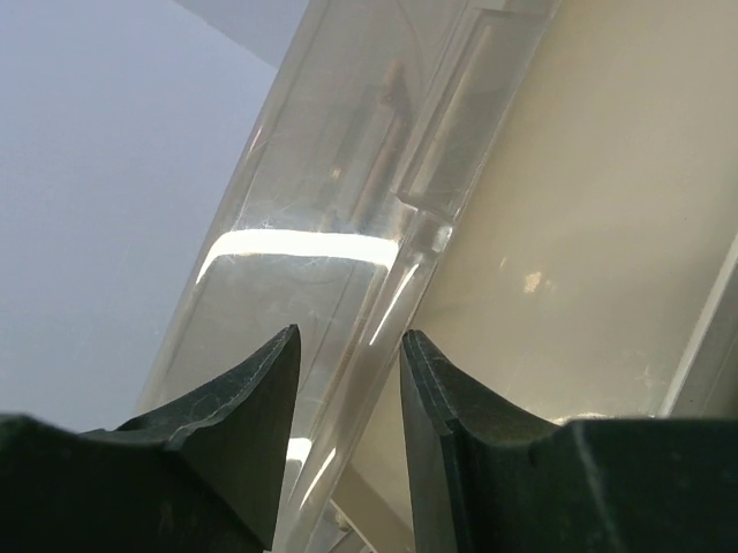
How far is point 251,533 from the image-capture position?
3.31 inches

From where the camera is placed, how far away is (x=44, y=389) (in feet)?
1.30

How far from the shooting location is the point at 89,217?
0.45 metres

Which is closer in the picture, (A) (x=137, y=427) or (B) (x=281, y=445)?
(A) (x=137, y=427)

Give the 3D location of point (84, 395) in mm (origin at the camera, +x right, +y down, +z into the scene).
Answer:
(-267, 106, 415)

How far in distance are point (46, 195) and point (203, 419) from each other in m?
0.46

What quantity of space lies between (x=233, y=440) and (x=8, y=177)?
1.540 ft

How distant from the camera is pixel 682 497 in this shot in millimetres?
30

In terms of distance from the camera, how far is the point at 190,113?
0.54 metres

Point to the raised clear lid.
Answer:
[311,196]

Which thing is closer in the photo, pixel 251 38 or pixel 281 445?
pixel 281 445

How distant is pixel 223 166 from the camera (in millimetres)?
556

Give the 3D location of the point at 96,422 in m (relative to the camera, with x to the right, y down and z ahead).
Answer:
(-0.258, 0.131, 0.418)

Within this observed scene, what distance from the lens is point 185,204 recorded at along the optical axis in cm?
51.5

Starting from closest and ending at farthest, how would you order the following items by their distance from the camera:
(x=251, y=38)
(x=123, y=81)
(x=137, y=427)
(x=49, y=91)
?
(x=137, y=427) → (x=49, y=91) → (x=123, y=81) → (x=251, y=38)

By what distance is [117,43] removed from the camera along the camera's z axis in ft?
1.62

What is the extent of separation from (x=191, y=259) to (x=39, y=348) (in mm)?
167

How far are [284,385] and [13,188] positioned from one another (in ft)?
1.43
